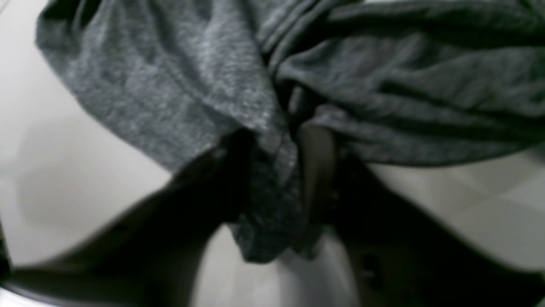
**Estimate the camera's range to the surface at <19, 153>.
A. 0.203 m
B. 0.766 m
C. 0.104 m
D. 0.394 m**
A.

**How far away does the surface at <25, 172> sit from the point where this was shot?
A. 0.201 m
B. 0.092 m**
A.

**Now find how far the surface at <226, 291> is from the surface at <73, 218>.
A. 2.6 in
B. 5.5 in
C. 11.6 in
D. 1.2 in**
B.

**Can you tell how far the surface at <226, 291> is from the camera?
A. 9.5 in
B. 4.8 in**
B.

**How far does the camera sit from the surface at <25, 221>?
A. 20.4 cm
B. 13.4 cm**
A.

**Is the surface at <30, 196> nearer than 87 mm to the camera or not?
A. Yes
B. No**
B.

